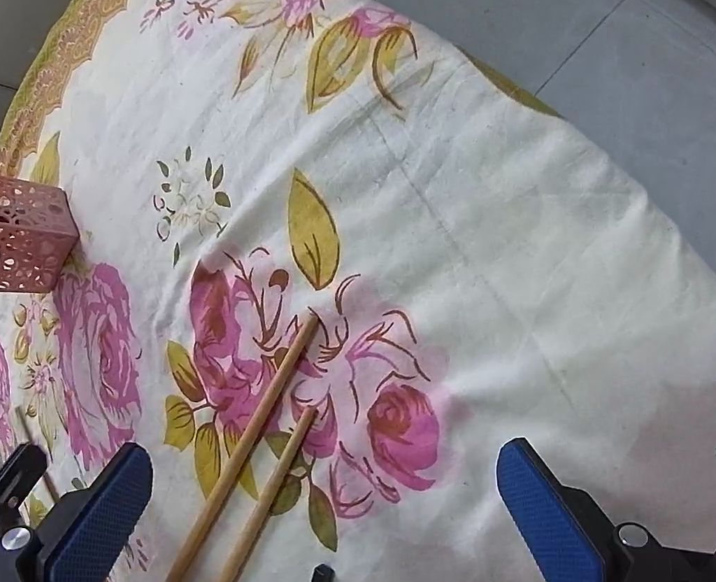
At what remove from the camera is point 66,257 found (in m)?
0.291

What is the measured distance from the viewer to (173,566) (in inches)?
8.19

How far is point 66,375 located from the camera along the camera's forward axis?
11.06 inches

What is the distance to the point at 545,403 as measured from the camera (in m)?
0.131

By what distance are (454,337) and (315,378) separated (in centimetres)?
6.1

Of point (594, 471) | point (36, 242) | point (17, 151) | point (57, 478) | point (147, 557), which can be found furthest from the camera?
point (17, 151)

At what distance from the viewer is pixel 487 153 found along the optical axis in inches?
5.83

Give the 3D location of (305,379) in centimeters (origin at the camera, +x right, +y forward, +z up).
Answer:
(-2.2, 17.8, -3.7)

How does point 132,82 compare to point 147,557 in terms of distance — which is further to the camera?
point 132,82

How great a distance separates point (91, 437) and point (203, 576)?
0.450 ft

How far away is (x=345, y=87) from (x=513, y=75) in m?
0.378

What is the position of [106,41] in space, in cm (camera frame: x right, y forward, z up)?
(-22.8, 30.5, 24.3)

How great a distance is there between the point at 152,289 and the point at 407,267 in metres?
0.155

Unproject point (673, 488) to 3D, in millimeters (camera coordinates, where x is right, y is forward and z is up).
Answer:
(107, 103, -62)

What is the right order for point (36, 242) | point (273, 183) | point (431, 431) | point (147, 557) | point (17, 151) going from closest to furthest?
point (431, 431), point (273, 183), point (147, 557), point (36, 242), point (17, 151)

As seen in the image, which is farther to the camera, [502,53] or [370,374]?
[502,53]

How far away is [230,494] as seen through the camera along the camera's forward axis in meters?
0.192

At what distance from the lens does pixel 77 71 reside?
12.90 inches

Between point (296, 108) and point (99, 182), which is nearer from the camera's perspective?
point (296, 108)

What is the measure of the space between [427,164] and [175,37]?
0.740 ft

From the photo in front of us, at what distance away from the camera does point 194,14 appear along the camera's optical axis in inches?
9.69

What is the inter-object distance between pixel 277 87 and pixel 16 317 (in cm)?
36.3

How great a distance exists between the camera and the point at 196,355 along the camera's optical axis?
20.8 cm
